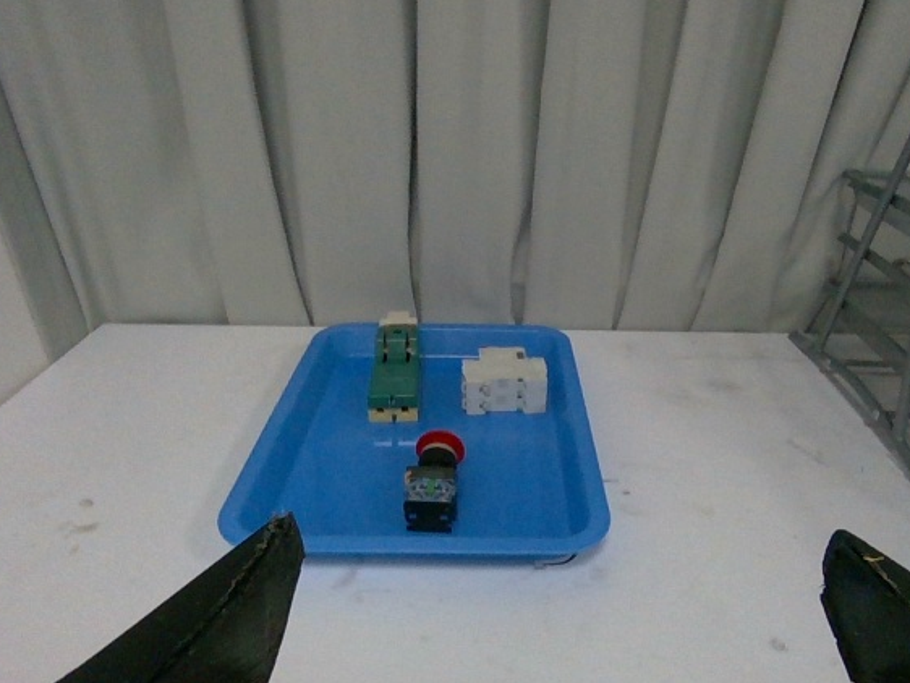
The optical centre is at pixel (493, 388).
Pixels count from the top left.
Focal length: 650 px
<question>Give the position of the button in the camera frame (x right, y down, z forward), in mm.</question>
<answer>(-43, 69, 466)</answer>
